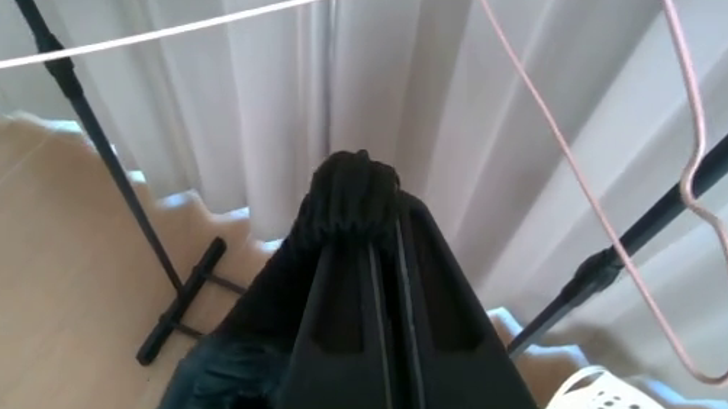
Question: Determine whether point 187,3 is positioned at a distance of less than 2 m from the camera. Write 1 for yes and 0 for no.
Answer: 1

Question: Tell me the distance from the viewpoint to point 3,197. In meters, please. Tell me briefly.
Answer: Somewhere near 1.44 m.

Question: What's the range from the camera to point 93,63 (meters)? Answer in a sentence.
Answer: It's 1.06 m away.

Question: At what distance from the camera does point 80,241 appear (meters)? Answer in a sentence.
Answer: It's 1.38 m away.

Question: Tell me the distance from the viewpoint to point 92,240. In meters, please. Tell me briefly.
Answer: Depth: 1.38 m.

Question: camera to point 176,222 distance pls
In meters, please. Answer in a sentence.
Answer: The depth is 1.44 m.

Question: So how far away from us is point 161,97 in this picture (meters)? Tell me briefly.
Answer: About 1.09 m from the camera.

